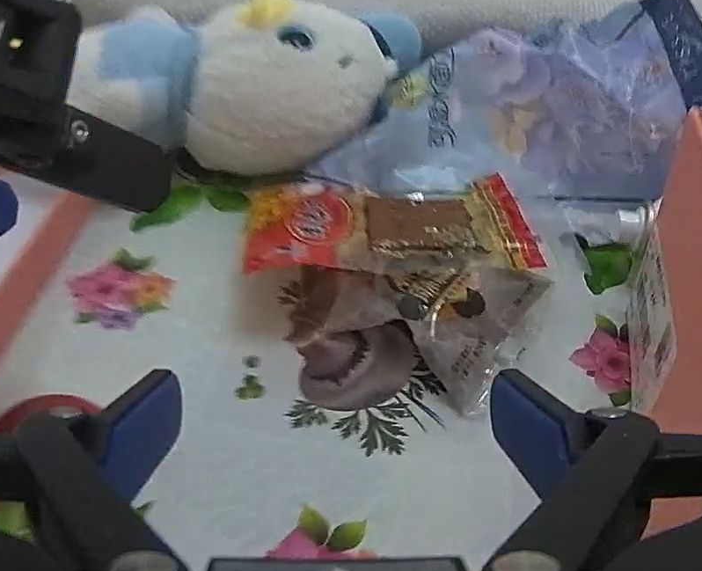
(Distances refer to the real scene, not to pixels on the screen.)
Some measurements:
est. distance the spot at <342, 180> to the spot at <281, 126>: 0.047 m
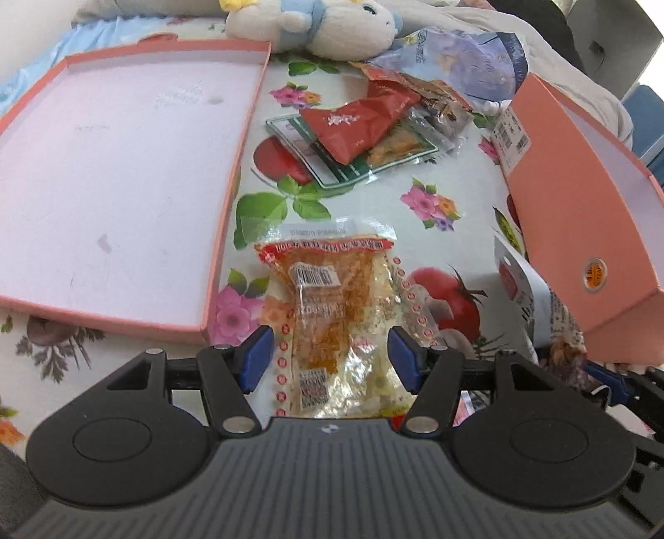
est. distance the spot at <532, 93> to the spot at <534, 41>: 0.628 m
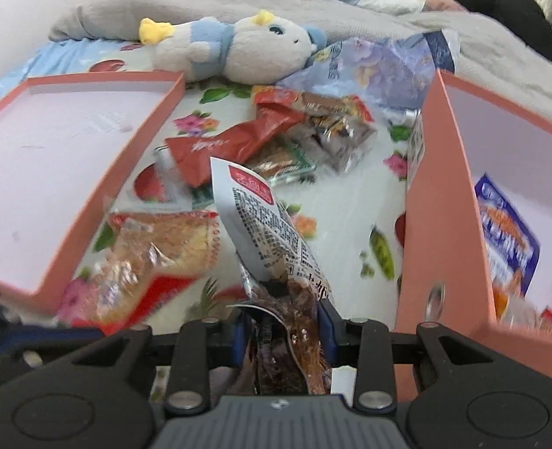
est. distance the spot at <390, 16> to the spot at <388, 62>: 0.423 m
